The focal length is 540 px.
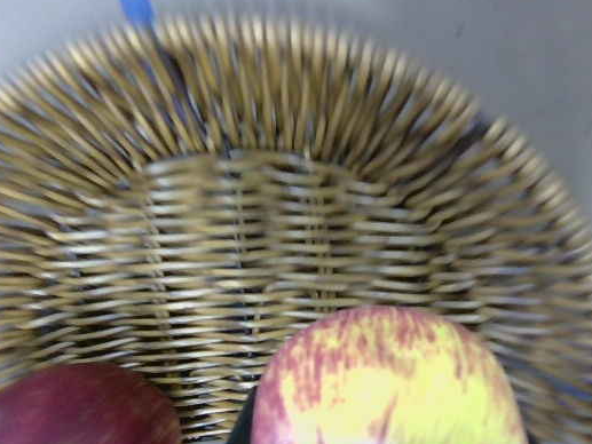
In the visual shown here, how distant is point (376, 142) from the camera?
17.1cm

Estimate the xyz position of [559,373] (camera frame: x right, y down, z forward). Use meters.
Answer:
(0.090, 0.052, 0.176)

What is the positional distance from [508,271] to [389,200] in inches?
1.84

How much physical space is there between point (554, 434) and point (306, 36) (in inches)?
6.21

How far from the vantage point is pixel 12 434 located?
0.521ft

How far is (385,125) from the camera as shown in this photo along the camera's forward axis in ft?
0.536

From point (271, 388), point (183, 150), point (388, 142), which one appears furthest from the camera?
point (183, 150)

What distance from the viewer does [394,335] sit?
114 millimetres

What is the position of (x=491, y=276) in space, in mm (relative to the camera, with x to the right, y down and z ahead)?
(68, 19, 182)

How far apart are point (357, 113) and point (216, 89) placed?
0.043 m

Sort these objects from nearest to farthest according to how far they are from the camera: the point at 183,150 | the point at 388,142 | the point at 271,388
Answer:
the point at 271,388
the point at 388,142
the point at 183,150

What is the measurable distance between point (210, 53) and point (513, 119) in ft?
0.336

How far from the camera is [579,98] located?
0.577ft

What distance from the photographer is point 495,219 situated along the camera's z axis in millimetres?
166

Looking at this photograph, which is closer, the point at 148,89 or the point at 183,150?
the point at 148,89

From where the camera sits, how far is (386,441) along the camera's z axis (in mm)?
101

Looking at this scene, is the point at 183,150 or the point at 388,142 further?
the point at 183,150

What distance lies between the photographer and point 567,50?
17.2 cm

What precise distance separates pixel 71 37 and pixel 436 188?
0.133 m

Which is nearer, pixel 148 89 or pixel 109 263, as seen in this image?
pixel 148 89

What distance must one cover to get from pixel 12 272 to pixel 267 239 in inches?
3.73

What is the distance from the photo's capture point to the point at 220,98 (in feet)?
0.556

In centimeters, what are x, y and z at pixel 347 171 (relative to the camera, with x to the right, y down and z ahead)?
(1.8, -1.8, 18.6)
